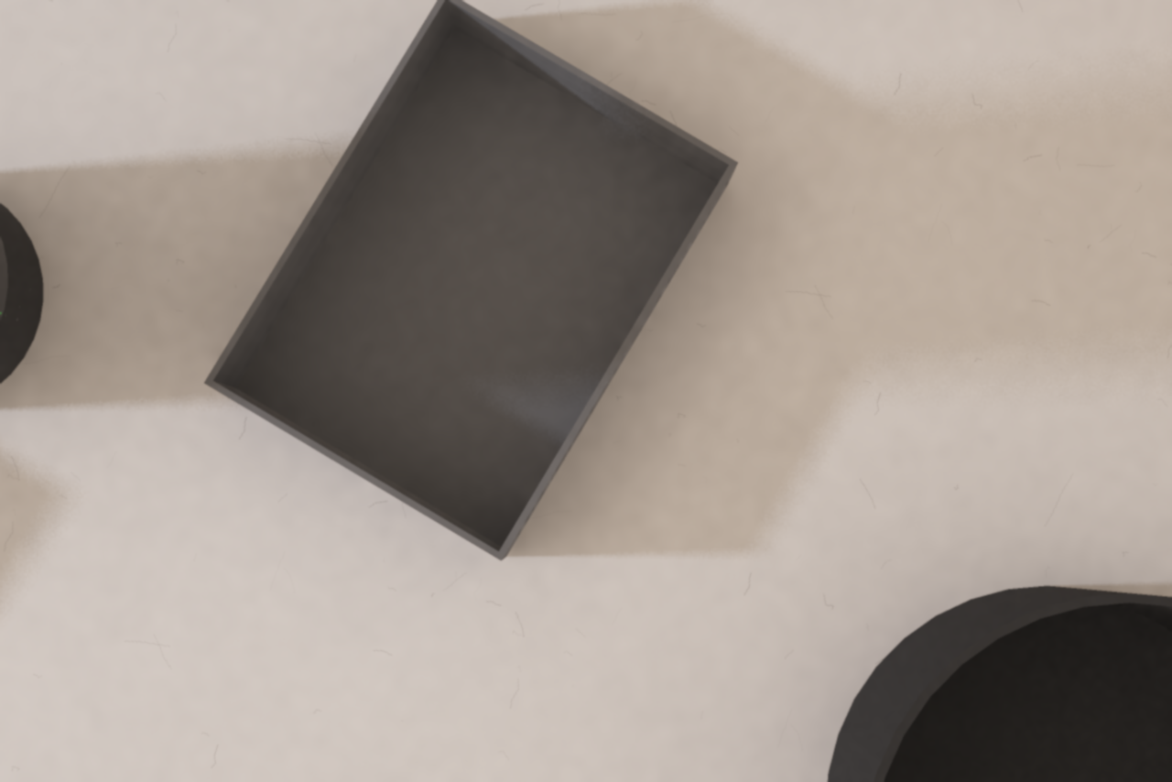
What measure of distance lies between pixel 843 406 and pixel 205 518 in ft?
0.79

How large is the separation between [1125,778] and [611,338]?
24.6 cm

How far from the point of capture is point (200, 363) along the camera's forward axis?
2.080 ft

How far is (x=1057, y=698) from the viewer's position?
623 mm

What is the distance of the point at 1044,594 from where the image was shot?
0.57 m

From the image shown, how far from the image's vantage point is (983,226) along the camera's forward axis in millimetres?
638

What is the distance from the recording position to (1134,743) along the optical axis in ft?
2.04

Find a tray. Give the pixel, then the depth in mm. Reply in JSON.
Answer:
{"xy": [472, 275], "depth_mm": 633}

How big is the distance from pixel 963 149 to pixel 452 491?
229mm

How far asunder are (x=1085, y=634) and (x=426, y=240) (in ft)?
0.92

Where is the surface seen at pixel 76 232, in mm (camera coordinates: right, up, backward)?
(-190, 59, -637)

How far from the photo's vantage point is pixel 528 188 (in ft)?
2.08

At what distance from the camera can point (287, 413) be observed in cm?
63.0

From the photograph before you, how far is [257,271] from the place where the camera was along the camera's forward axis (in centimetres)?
63.6

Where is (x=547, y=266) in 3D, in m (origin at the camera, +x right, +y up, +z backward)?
(-0.014, 0.046, -0.633)
